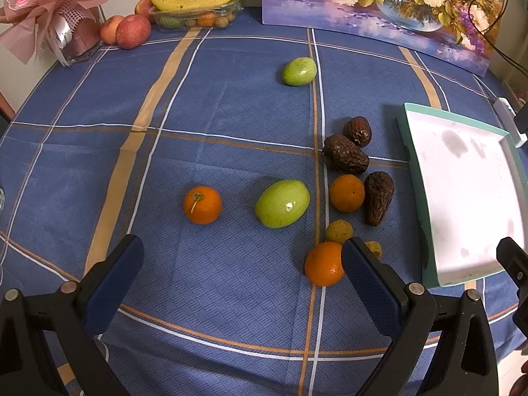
- If a scanner read this picture from top to bottom, which of the red fruit at (x=134, y=29) or the orange at (x=203, y=202) would get scanned first? Answer in JSON.
- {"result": "the red fruit"}
- With y measured upward from the image's bottom edge, which of the orange at (x=203, y=202) or the red fruit at (x=134, y=29) comes first when sorting by y descending? Answer in JSON.
- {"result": "the red fruit"}
- The red fruit at (x=134, y=29) sits toward which compass direction, west or east, if this photo was taken with the camera level and looking north? Answer in JSON.
- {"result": "west"}
